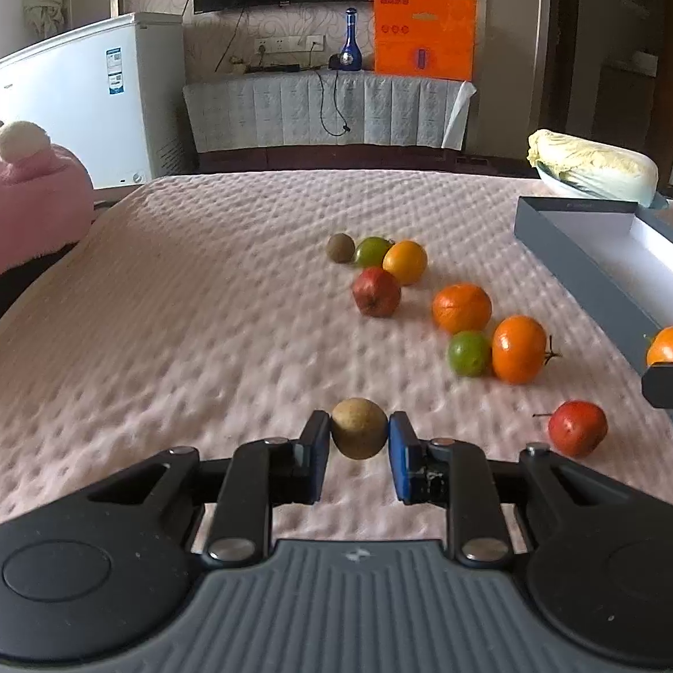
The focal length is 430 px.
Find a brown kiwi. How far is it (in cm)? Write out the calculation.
Location: (359, 428)
Edges: (359, 398), (359, 460)
Size in pixels = 460 − 398 = 62 px
Real size ≈ 2.2 cm
Depth = focal length × real size ÷ size in pixels = 430 × 2.2 ÷ 62 = 15.3 cm
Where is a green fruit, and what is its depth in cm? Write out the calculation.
Location: (468, 354)
Edges: (468, 331), (468, 377)
Size in pixels = 377 − 331 = 46 px
Real size ≈ 2.8 cm
Depth = focal length × real size ÷ size in pixels = 430 × 2.8 ÷ 46 = 26.2 cm
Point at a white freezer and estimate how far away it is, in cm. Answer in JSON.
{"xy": [80, 94], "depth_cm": 129.4}
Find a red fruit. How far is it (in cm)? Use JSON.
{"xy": [577, 428], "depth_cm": 19.1}
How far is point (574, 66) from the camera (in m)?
2.706
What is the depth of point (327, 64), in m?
1.831
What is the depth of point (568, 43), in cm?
258.7
